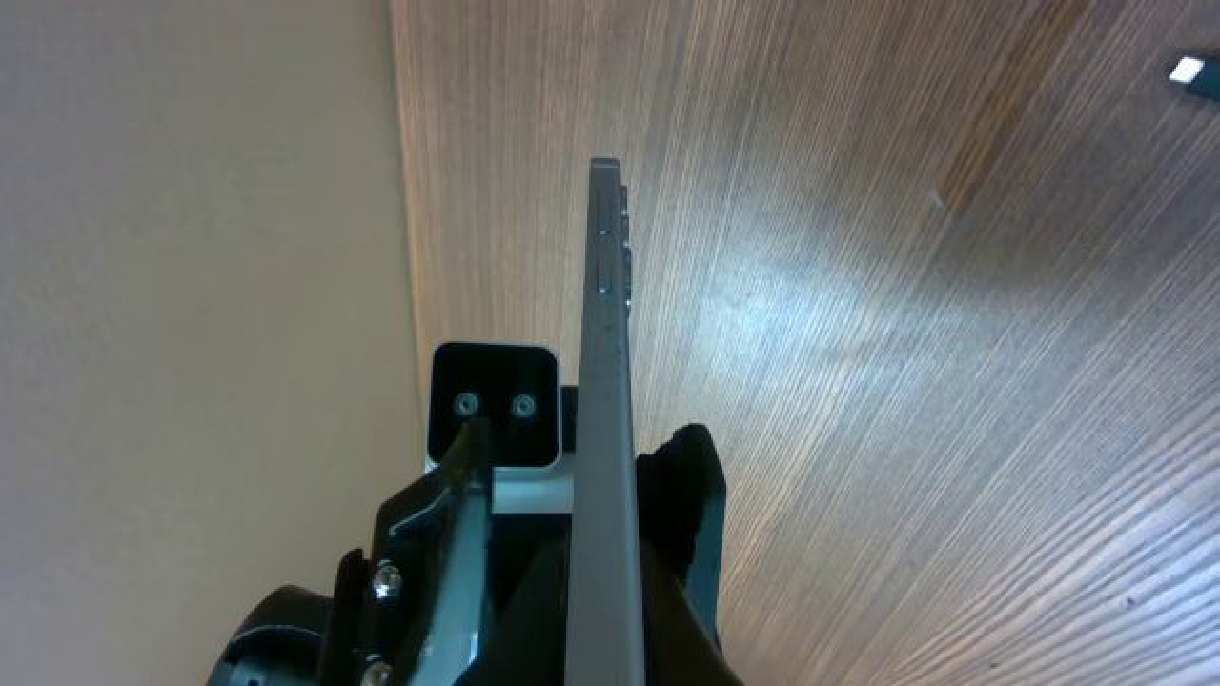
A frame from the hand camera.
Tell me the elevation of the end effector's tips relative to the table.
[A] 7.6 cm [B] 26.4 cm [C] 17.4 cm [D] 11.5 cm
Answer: B
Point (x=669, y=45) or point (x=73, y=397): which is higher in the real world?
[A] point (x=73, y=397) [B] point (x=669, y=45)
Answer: A
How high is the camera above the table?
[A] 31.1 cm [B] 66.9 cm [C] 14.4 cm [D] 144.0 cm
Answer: A
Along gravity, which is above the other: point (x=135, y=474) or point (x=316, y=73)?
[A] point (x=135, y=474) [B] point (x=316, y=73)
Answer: A
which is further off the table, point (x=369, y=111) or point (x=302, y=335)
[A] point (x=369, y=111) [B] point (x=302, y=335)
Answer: B
